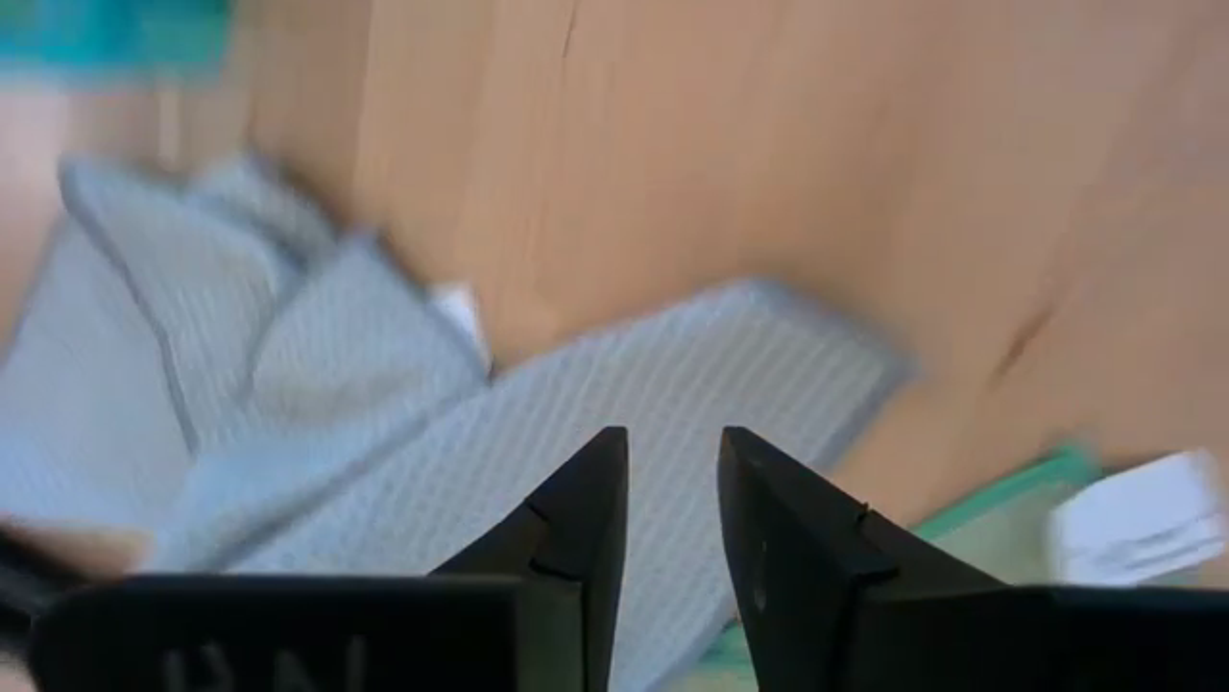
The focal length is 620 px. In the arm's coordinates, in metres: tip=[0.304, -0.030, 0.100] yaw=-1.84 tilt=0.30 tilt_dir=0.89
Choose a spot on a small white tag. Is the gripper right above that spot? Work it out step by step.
Small white tag: at (1137, 529)
Where the gripper would land: (735, 342)
Offset right in the image ≈ 0.124 m
Offset up in the image ≈ -0.055 m
Image right, in the arm's axes = (cos(yaw), sin(yaw)) = (cos(-1.84), sin(-1.84)) = (-0.266, -0.964)
Image up, in the arm's axes = (-sin(yaw), cos(yaw)) = (0.964, -0.266)
Move = offset right · image right + offset up · image up = 0.124 · (-0.266, -0.964) + (-0.055) · (0.964, -0.266) = (-0.086, -0.105) m
New position = tip + move = (0.304, -0.030) + (-0.086, -0.105) = (0.218, -0.135) m
Length of the move = √((-0.086)² + (-0.105)²) = 0.136 m
Lined up (within 0.02 m)? 0.136 ≥ 0.02, so no
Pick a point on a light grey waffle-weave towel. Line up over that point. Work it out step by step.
Light grey waffle-weave towel: at (369, 454)
Where the gripper would land: (735, 342)
Offset right in the image ≈ -0.137 m
Offset up in the image ≈ -0.049 m
Image right, in the arm's axes = (cos(yaw), sin(yaw)) = (cos(-1.84), sin(-1.84)) = (-0.266, -0.964)
Image up, in the arm's axes = (-sin(yaw), cos(yaw)) = (0.964, -0.266)
Move = offset right · image right + offset up · image up = -0.137 · (-0.266, -0.964) + (-0.049) · (0.964, -0.266) = (-0.011, 0.145) m
New position = tip + move = (0.304, -0.030) + (-0.011, 0.145) = (0.293, 0.115) m
Length of the move = √((-0.011)² + 0.145²) = 0.145 m
Lined up before the move (within 0.02 m)? 0.145 ≥ 0.02, so no
